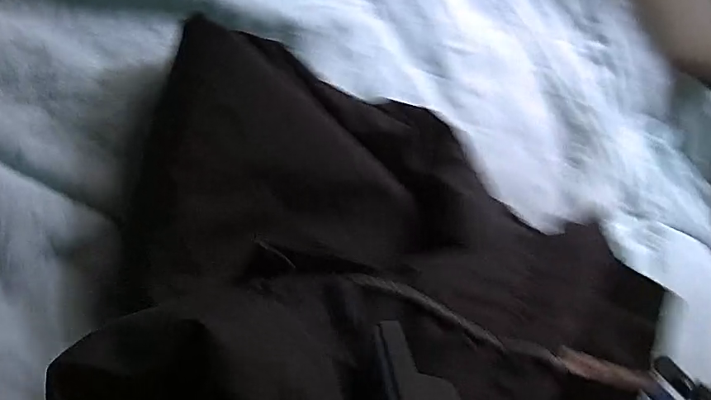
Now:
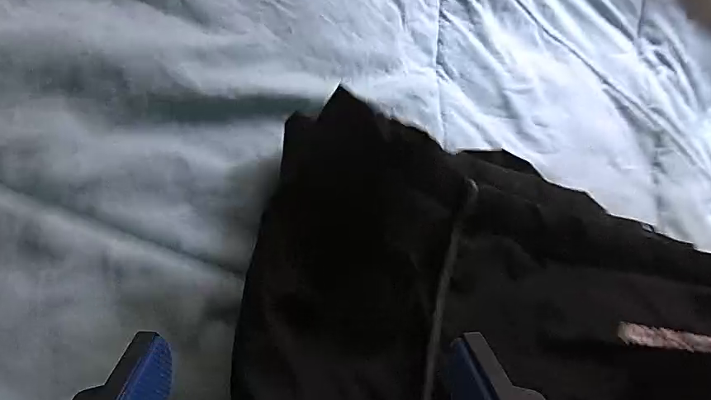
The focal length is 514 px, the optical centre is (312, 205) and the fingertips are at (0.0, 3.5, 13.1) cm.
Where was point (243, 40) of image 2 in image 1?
out of view
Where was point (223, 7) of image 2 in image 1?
out of view
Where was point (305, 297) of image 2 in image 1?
[191, 249]
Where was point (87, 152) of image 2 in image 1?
out of view
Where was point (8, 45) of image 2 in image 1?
out of view
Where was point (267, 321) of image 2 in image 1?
[146, 279]
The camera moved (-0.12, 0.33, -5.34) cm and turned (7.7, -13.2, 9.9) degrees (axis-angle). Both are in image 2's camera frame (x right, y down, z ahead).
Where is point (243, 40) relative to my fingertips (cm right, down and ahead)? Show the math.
Match in image 1: out of view, so can't triangulate
Estimated depth ≈ 27.1 cm
Right of the camera ≈ -3.8 cm
Down from the camera ≈ -9.1 cm
From the fingertips = (right, down, depth) − fingertips = (-3.8, -9.1, 27.1) − (0.0, 3.5, 13.1) = (-3.8, -12.6, 14.0) cm
Between the fingers? no
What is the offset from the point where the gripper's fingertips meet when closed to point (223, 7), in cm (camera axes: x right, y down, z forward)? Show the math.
Match in image 1: out of view, so can't triangulate
Estimated depth ≈ 27.0 cm
Right of the camera ≈ -5.0 cm
Down from the camera ≈ -11.1 cm
From the fingertips = (right, down, depth) − fingertips = (-5.0, -11.1, 27.0) − (0.0, 3.5, 13.1) = (-5.0, -14.6, 13.9) cm
Between the fingers? no
